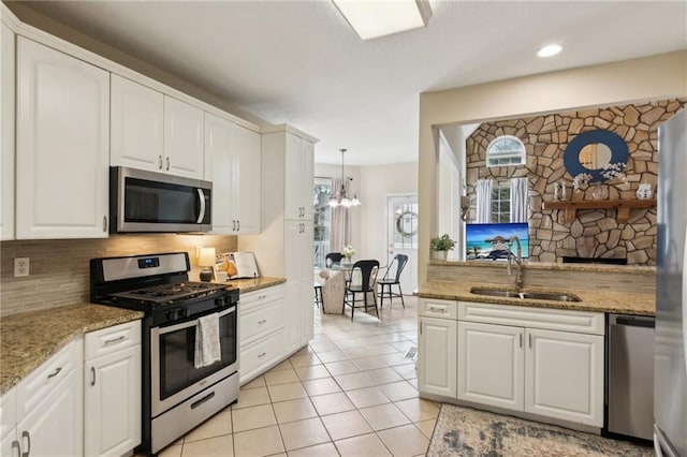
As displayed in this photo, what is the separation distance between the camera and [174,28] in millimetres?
2307

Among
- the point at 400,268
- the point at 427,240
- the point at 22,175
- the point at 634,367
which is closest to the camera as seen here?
the point at 22,175

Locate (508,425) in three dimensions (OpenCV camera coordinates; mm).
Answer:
(1164, 1391, 2506)

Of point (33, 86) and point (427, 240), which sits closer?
point (33, 86)

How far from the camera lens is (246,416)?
2.63 m

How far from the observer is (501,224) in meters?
6.08

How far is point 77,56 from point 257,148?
1757mm

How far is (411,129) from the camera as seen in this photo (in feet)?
15.8

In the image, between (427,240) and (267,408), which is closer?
(267,408)

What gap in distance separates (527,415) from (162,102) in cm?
347

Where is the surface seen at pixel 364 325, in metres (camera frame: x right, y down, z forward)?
(0.30, 1.38, 5.04)

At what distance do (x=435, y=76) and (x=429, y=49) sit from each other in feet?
1.59

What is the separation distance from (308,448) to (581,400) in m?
1.83

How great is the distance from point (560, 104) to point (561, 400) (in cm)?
228

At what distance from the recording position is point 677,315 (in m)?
1.20

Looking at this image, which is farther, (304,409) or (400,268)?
(400,268)

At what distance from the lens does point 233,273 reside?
3480 millimetres

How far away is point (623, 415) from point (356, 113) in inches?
139

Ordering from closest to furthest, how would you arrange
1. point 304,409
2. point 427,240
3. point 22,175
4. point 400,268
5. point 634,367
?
point 22,175
point 634,367
point 304,409
point 427,240
point 400,268

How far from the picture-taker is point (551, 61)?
9.05ft

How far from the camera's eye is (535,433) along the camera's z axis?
2.40m

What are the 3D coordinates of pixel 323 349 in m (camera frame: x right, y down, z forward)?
(-0.23, 1.39, 4.07)

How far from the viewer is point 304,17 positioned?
2.19 meters
